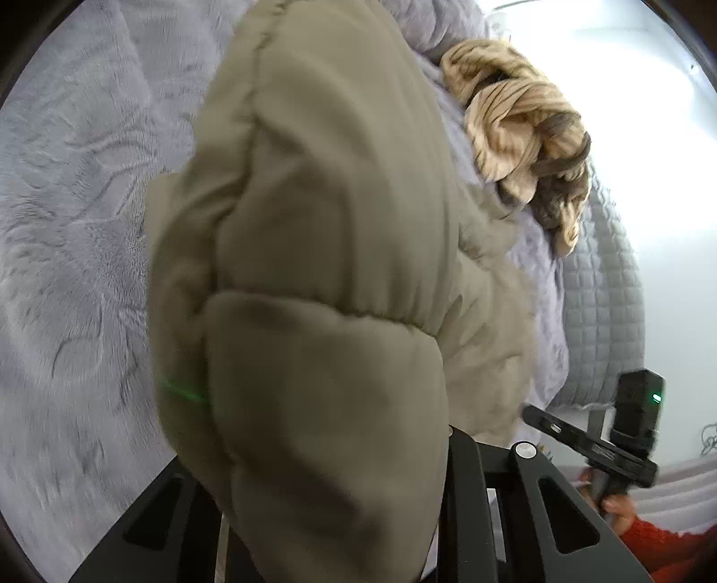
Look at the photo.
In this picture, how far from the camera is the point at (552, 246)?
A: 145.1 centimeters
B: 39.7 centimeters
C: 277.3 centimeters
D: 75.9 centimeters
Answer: D
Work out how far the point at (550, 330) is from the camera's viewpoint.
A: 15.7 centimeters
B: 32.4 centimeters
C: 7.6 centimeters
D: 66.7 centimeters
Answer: D
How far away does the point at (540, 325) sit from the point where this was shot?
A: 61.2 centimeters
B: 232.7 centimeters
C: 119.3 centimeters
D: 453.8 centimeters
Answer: A
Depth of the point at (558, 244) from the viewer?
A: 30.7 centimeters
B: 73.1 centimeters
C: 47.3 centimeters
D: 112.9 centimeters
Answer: B
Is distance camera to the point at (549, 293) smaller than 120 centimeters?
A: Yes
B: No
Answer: A
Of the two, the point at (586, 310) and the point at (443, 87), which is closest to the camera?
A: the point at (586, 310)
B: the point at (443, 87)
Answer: B
